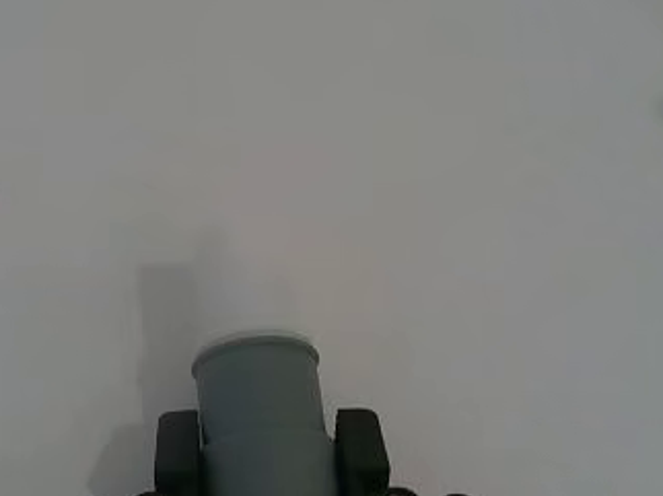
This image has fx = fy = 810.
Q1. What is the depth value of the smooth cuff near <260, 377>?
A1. I'd say 15.5 cm.

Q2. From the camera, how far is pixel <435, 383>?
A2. About 17.7 cm from the camera.

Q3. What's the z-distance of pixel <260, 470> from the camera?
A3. Looks like 14.7 cm.

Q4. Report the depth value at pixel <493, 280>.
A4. 19.6 cm from the camera.

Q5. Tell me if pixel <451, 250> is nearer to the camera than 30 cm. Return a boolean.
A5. True

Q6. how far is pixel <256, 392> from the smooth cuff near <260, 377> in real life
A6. Around 0.3 cm, point to point.

